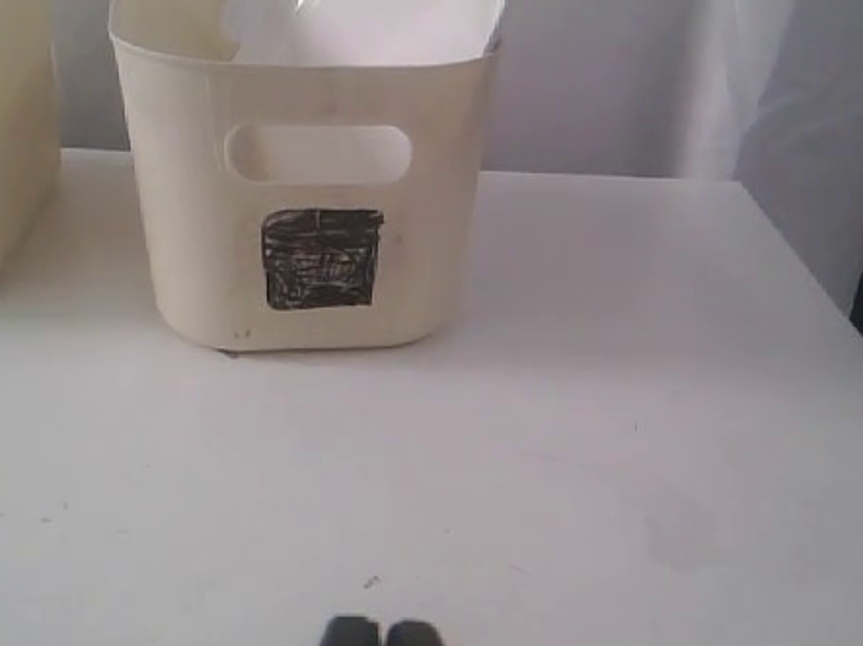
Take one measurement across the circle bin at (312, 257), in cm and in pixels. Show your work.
Real span: about 15.1 cm
Opposite edges: (137, 163), (471, 209)
Span in pixels = sqrt((471 - 137)^2 + (209 - 163)^2) = 337 px
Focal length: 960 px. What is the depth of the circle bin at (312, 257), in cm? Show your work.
Distance from the camera = focal length * real span / span in pixels = 960 * 15.1 / 337 = 43.0 cm
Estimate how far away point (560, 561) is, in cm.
38.1
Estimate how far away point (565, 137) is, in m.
0.799
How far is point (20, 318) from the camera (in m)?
0.526
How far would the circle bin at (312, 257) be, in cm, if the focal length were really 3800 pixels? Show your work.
Distance from the camera = focal length * real span / span in pixels = 3800 * 15.1 / 337 = 170.3 cm
